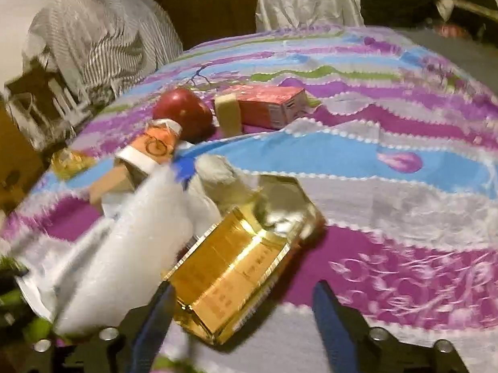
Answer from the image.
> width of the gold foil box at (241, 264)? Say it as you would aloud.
five centimetres
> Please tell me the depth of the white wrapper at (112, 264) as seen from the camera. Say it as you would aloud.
twelve centimetres
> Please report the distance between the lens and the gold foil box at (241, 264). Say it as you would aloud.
thirteen centimetres
